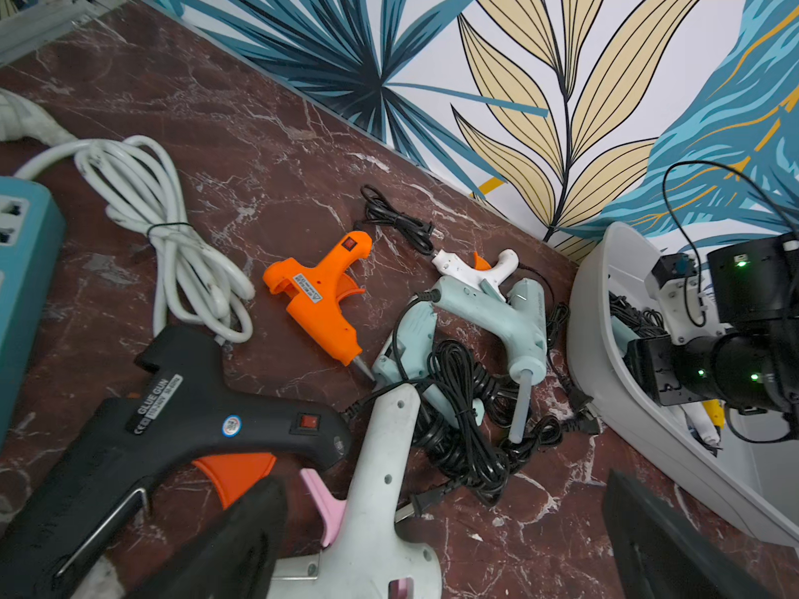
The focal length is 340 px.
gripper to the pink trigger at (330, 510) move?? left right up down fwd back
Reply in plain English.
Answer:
Travel 7.6 cm to the left, 13.1 cm down and 7.7 cm forward.
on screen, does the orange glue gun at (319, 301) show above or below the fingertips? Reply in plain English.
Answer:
In the frame, the orange glue gun at (319, 301) is above the fingertips.
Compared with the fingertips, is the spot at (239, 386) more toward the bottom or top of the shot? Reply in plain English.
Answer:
The spot at (239, 386) is nearer the top of the shot than the fingertips.
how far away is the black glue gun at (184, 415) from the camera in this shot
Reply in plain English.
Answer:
Estimated at 19.9 cm.
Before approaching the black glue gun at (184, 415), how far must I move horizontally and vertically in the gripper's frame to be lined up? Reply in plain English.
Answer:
The sideways and vertical offset from the gripper's axis to the black glue gun at (184, 415) is 15.5 cm to the left and 6.0 cm down.
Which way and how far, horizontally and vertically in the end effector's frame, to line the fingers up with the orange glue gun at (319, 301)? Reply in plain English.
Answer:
The sideways and vertical offset from the gripper's axis to the orange glue gun at (319, 301) is 10.9 cm to the left and 4.5 cm down.
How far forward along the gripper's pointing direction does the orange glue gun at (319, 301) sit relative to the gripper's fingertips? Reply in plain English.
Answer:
Roughly 19.5 cm ahead of the tips.
